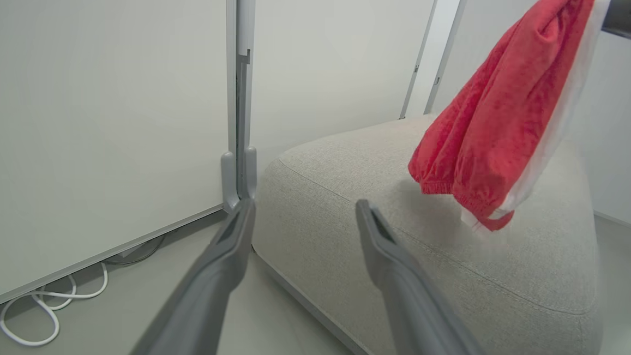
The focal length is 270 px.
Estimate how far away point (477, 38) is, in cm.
117.0
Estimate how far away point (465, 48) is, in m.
1.214
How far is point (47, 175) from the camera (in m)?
0.449
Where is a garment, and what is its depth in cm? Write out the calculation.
Pixel: (485, 149)
Opposite edges: (475, 72), (563, 125)
Apparent span = √((563 - 475)² + (125 - 72)²) = 103 px
Real span ≈ 8.9 cm
Depth = focal length × real span / apparent span = 270 × 8.9 / 103 = 23.3 cm
